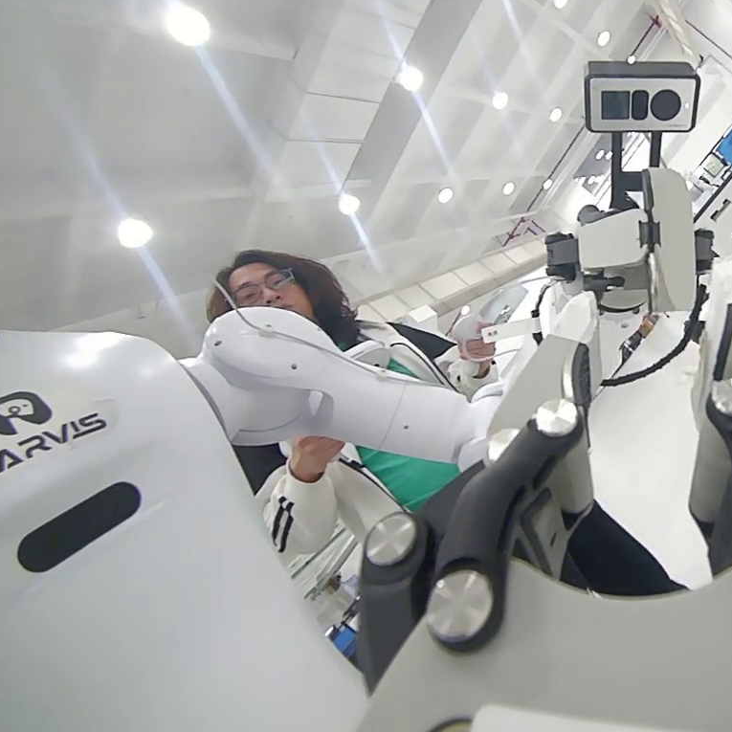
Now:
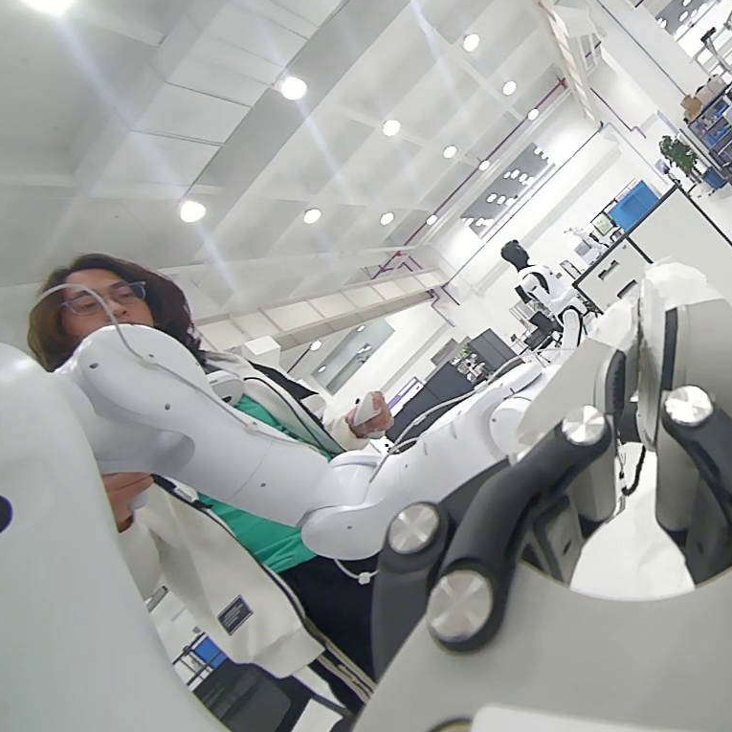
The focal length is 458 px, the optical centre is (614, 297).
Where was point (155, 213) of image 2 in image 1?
[320, 210]
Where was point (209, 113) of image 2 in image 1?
[347, 114]
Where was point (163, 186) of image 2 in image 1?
[323, 185]
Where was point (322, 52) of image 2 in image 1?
[432, 37]
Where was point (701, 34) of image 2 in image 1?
out of view
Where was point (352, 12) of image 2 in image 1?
out of view
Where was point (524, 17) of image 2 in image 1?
out of view
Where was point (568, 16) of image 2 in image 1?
out of view
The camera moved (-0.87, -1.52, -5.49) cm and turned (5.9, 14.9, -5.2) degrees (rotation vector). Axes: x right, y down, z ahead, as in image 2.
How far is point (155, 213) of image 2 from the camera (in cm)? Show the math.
In image 1: (320, 210)
Lens distortion: too large to triangulate
Depth ≈ 342.1 cm
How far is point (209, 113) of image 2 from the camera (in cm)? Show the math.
In image 1: (347, 114)
Lens distortion: too large to triangulate
Depth ≈ 318.6 cm
